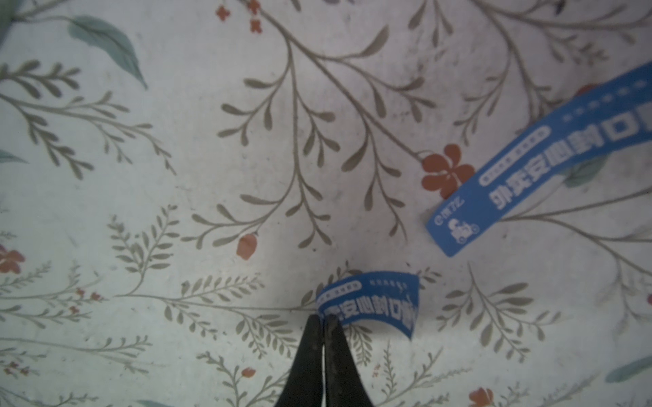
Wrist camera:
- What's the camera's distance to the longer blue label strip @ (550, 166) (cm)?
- 8.2 cm or so.
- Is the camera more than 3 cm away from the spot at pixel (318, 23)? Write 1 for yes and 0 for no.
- 1
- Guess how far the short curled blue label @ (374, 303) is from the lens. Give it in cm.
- Its depth is about 9.6 cm.
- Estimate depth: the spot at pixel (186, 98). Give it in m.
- 0.079 m from the camera.
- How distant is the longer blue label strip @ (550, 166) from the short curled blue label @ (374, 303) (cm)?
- It's about 8.1 cm.
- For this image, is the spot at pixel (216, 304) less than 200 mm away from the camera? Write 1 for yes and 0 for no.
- 1
